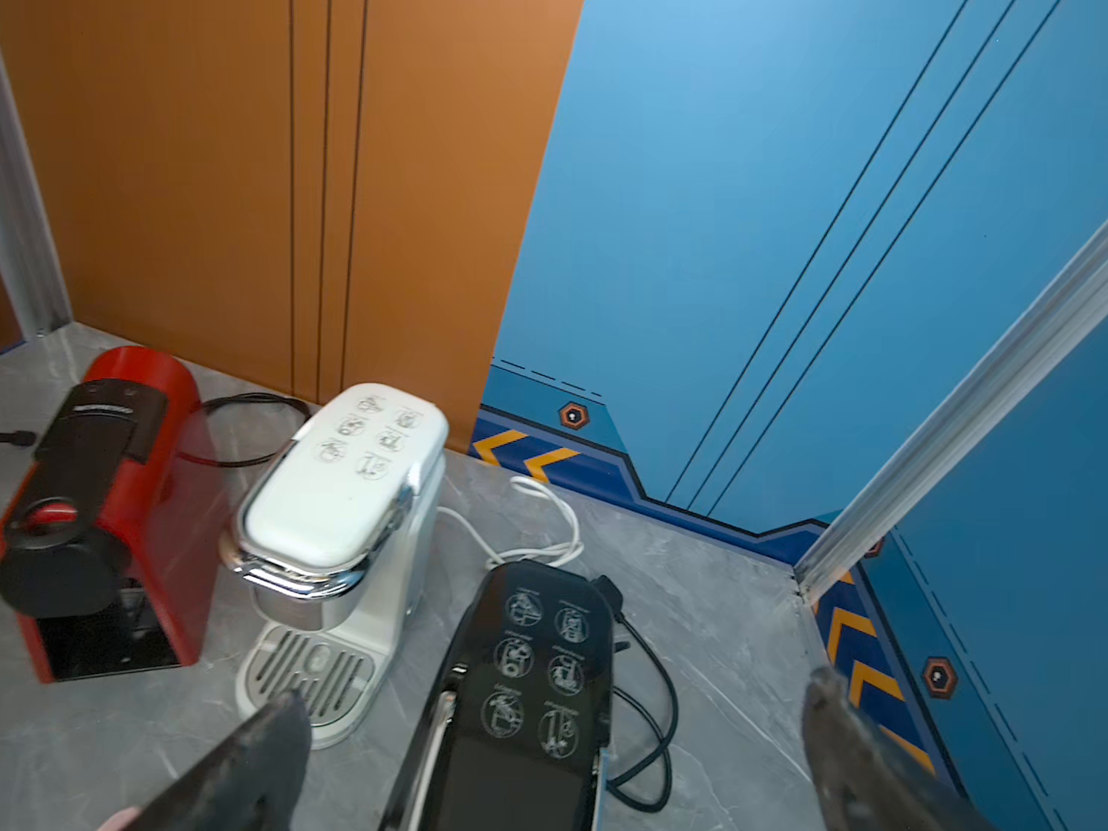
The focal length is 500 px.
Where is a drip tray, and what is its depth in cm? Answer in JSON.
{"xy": [307, 662], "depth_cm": 46.5}
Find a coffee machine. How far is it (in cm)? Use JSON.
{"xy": [327, 541], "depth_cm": 31.7}
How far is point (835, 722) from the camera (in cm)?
8.7
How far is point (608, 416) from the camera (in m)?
0.730
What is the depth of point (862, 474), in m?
0.745
